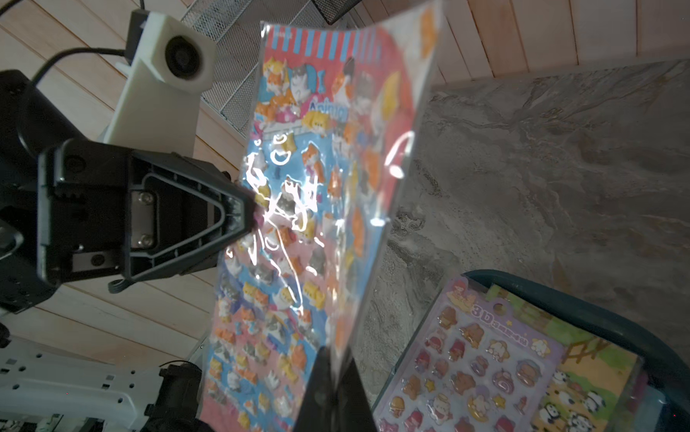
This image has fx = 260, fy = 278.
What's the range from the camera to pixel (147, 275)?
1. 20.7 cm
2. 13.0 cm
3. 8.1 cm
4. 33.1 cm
2
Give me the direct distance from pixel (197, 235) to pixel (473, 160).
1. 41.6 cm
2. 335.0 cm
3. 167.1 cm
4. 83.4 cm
1
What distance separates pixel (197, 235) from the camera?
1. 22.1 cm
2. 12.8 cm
2
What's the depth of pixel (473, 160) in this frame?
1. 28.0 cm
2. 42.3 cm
2
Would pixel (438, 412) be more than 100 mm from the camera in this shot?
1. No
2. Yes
2
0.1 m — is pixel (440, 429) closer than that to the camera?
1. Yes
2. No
2
